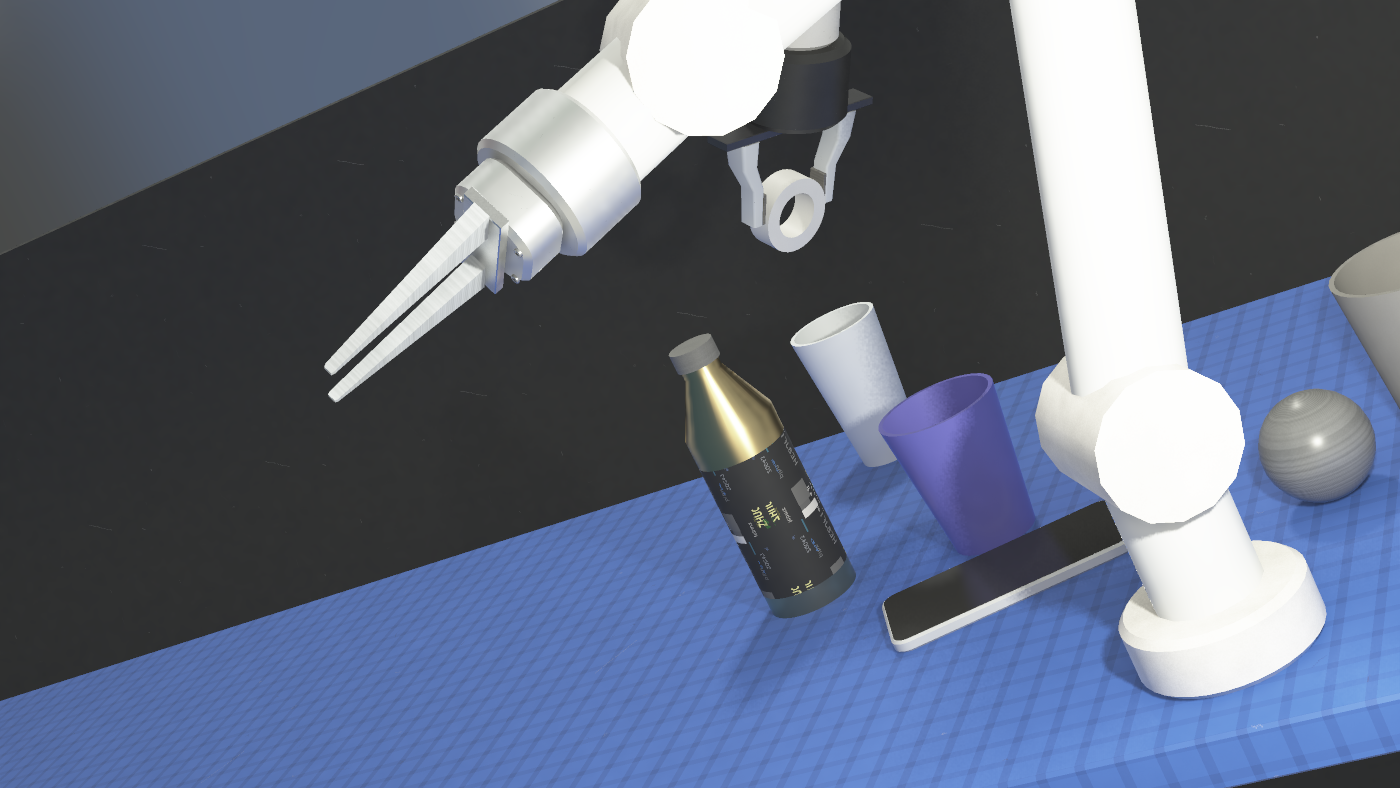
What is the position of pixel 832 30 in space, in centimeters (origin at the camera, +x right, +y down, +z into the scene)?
(8.5, -23.3, 140.3)

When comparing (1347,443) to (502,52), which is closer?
(1347,443)

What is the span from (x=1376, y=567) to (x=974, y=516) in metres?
0.29

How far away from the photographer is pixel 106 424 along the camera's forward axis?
2.35m

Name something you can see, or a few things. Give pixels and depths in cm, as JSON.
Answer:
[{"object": "bottle", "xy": [760, 485], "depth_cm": 138.3}]

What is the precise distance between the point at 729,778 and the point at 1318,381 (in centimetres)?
45.4

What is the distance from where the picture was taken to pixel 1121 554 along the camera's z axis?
4.170ft

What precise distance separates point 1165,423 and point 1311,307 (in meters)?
0.50

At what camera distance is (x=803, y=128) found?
1.42 m

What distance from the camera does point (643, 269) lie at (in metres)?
2.06

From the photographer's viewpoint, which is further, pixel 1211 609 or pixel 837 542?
pixel 837 542

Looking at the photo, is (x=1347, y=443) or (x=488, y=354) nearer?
(x=1347, y=443)

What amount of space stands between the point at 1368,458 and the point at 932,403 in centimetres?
30.3

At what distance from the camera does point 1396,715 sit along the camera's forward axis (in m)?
1.01

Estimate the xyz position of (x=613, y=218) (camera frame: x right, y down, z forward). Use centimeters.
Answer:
(-4.1, -8.3, 103.2)

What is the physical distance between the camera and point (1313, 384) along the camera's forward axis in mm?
1372

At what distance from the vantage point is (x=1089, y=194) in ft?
3.37

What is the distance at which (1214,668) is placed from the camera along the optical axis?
106.6 centimetres
